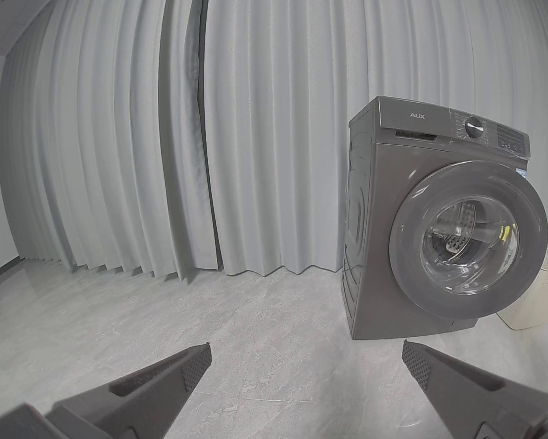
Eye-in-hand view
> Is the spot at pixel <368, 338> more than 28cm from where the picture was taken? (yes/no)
yes
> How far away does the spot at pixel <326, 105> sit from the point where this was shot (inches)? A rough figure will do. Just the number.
36
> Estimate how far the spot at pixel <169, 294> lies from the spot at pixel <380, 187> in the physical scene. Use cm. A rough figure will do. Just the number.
118
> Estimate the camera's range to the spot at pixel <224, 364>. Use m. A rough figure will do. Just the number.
0.64
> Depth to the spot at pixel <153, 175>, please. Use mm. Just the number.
977
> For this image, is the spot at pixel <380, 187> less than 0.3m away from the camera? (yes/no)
no
